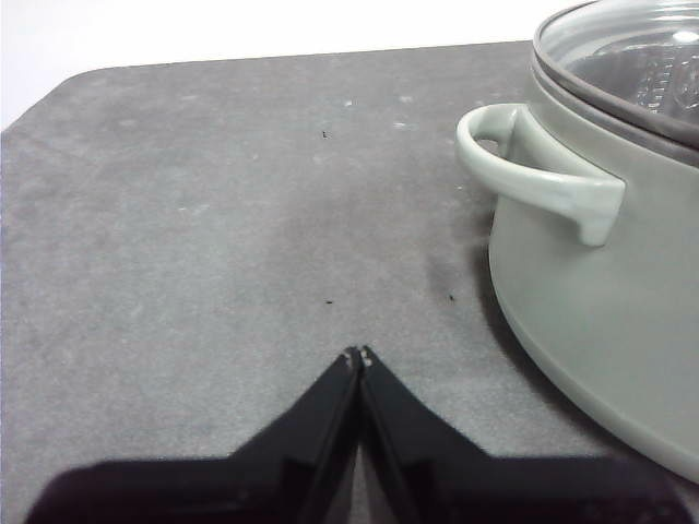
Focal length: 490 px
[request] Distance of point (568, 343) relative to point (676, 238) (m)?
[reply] approximately 0.066 m
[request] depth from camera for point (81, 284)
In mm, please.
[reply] approximately 323 mm
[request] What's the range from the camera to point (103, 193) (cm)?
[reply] approximately 41.8 cm
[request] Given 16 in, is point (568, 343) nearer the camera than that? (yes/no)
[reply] yes
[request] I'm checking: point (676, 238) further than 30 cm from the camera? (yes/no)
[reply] no
